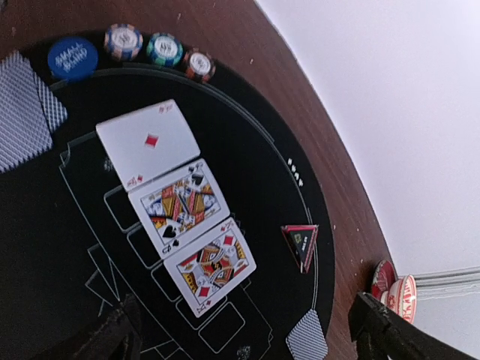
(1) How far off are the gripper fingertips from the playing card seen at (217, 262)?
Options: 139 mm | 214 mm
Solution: 139 mm
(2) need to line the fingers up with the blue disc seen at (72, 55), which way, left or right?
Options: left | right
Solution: left
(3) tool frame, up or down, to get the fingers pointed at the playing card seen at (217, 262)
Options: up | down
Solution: down
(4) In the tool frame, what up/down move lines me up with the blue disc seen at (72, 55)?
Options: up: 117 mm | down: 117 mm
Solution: up: 117 mm
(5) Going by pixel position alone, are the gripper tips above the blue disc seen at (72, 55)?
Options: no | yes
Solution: no
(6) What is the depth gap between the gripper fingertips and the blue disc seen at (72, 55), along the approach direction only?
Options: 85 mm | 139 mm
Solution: 139 mm
